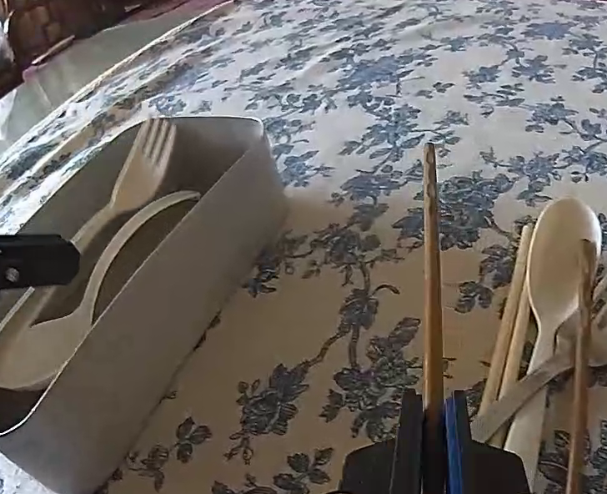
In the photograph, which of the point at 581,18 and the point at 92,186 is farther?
the point at 581,18

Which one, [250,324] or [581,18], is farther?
[581,18]

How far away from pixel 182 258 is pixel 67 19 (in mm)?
1901

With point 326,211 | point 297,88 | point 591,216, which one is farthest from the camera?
point 297,88

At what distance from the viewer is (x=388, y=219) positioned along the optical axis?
0.271m

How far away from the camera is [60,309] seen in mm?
280

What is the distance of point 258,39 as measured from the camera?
587mm

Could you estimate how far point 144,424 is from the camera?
0.693 feet

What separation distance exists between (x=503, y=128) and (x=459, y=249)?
0.121 meters

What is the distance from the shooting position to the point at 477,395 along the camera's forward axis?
0.181m

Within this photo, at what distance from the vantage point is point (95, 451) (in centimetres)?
18.6

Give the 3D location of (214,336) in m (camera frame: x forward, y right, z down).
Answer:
(0.241, -0.043, 0.041)

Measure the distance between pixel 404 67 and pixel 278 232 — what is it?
0.737ft

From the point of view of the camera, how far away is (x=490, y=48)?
422mm

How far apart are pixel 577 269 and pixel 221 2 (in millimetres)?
1463

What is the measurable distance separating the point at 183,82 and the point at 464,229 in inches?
15.66

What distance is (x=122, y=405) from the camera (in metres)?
0.199

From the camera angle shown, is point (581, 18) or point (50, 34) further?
point (50, 34)

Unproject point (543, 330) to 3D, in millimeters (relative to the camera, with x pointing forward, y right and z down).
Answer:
(188, 95, 33)

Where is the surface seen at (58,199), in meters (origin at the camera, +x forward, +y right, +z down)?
(0.288, -0.151, -0.030)

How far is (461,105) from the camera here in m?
0.347

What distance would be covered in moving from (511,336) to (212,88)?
15.70 inches

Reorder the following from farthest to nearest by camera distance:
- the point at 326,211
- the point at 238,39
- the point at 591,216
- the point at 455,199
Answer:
1. the point at 238,39
2. the point at 326,211
3. the point at 455,199
4. the point at 591,216
